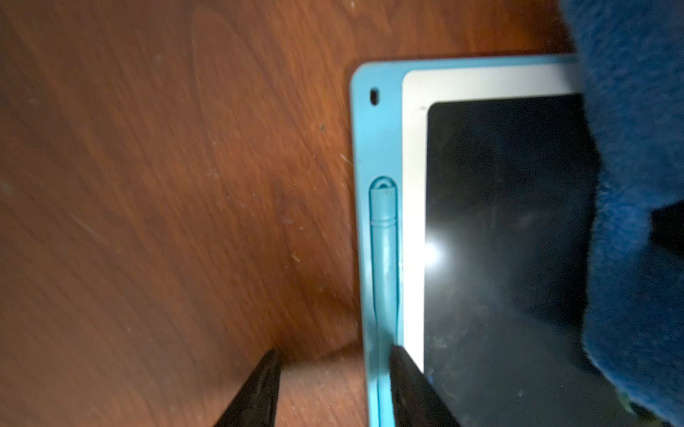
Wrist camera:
Prompt: How far from the camera would you say the point at (400, 144) is? Answer in a sentence.
Response: Along the camera's viewing axis, the point at (400, 144) is 3.0 in out.

Prompt: How far from the camera would you say the point at (350, 100) is? Answer in a sentence.
Response: Along the camera's viewing axis, the point at (350, 100) is 3.0 in out.

Prompt: How far from the camera would you say the point at (290, 141) is? Answer in a sentence.
Response: Along the camera's viewing axis, the point at (290, 141) is 3.1 in out.

Prompt: How far from the camera would you say the point at (365, 37) is? Answer in a sentence.
Response: Along the camera's viewing axis, the point at (365, 37) is 2.9 in out.

Prompt: How far from the camera would you say the point at (307, 96) is? Answer in a sentence.
Response: Along the camera's viewing axis, the point at (307, 96) is 3.0 in out.

